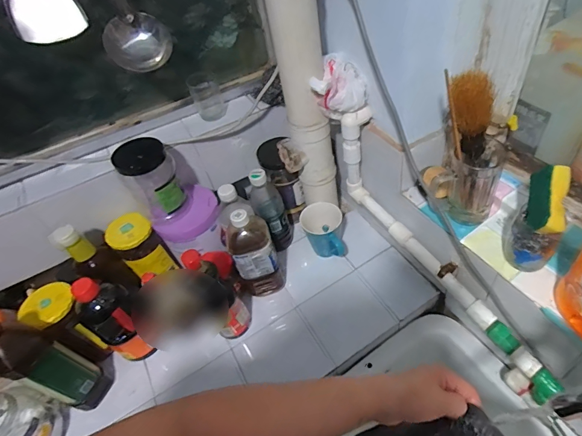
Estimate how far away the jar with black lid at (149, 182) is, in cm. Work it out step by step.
Edges: (126, 141), (180, 209)
Physical size: about 15.8 cm
Size in the image = sqrt((180 - 126)^2 + (209 - 141)^2) = 87 px
Focal length: about 370 px
Depth = focal length * physical size / size in the image = 370 * 15.8 / 87 = 67.2 cm
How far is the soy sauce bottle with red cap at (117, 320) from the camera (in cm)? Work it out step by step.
Edges: (88, 277), (131, 360)
Physical size: about 16.7 cm
Size in the image = sqrt((131 - 88)^2 + (360 - 277)^2) = 93 px
Depth = focal length * physical size / size in the image = 370 * 16.7 / 93 = 66.4 cm
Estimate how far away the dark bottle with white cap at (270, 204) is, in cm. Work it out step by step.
Edges: (249, 172), (291, 243)
Physical size: about 17.7 cm
Size in the image = sqrt((291 - 249)^2 + (243 - 172)^2) = 82 px
Depth = focal length * physical size / size in the image = 370 * 17.7 / 82 = 79.9 cm
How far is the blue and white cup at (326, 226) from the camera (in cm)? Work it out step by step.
Edges: (323, 202), (323, 258)
Physical size: about 12.1 cm
Size in the image = 258 - 202 = 56 px
Depth = focal length * physical size / size in the image = 370 * 12.1 / 56 = 79.9 cm
